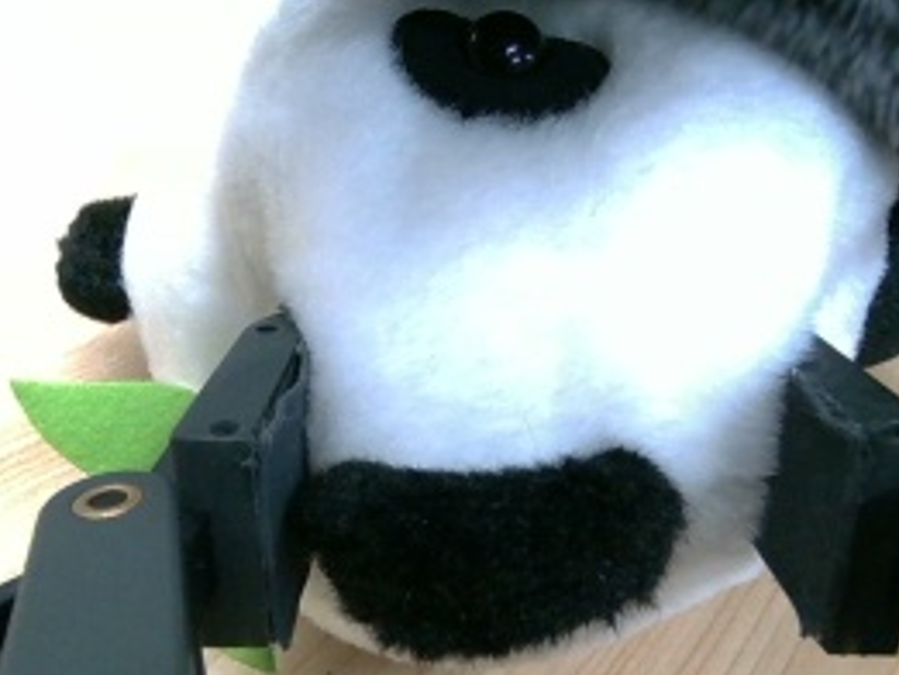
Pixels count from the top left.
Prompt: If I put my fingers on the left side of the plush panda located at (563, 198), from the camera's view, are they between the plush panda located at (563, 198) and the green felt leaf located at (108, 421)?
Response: Yes.

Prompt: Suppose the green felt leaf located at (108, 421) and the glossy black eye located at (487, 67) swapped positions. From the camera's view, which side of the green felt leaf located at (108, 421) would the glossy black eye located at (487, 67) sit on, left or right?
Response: Left.

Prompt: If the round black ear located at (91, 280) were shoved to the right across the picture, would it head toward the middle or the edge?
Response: The middle.

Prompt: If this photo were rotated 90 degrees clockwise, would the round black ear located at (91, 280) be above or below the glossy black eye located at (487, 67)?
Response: Above.

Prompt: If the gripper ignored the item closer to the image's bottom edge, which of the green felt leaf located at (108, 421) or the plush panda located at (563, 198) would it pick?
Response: The plush panda.

